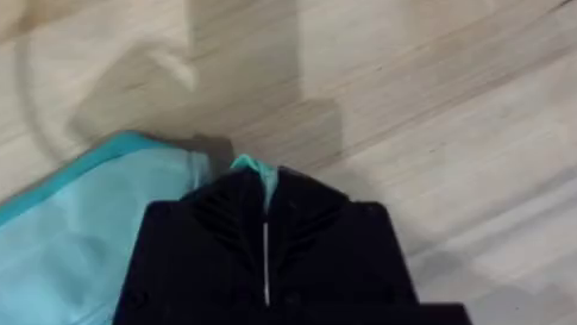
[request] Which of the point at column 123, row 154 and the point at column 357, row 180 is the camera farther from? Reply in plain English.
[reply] The point at column 357, row 180.
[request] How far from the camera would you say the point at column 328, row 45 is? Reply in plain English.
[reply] I'd estimate 9.7 in.
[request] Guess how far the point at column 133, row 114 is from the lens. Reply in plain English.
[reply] 9.2 in or so.
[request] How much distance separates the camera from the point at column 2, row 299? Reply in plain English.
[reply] The depth is 6.8 in.
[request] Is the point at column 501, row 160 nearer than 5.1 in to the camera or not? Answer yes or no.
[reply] no
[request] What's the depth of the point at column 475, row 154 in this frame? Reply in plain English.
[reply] Roughly 11.4 in from the viewpoint.
